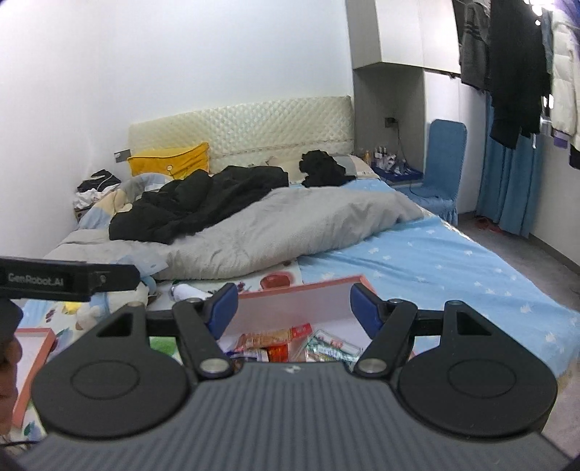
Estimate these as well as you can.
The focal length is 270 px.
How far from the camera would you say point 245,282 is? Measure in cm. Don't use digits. Seventy-four centimetres.
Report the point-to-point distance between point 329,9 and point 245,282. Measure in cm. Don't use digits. Two hundred nineteen centimetres.
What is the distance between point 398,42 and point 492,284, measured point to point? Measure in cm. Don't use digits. One hundred sixty-three centimetres.
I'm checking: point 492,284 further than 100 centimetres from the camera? Nope.
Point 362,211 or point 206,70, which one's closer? Point 362,211.
